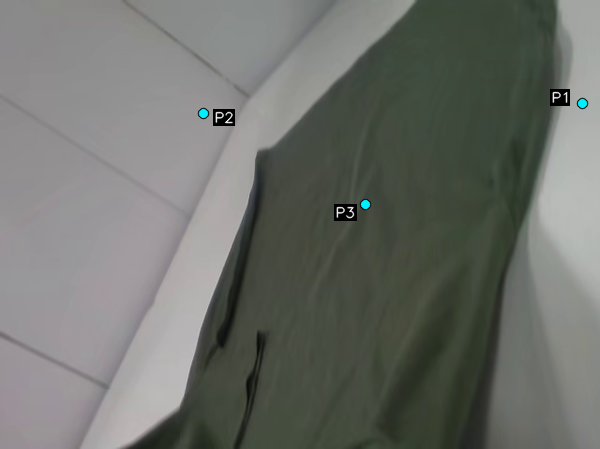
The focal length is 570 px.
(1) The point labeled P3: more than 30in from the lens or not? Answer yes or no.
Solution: no
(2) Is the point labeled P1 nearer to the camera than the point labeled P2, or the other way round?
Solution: the point labeled P1
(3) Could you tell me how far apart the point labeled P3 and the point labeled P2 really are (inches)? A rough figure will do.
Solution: approximately 37in
